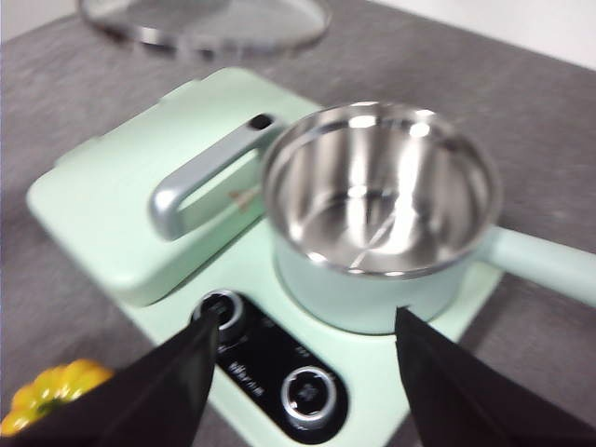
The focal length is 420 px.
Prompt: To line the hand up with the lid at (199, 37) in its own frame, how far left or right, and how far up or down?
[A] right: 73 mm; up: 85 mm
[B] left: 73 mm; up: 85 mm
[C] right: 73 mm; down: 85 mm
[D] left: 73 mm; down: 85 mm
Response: B

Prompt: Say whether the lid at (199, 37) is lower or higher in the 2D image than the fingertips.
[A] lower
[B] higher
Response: B

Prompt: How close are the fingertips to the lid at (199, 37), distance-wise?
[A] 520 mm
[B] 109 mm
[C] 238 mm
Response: C

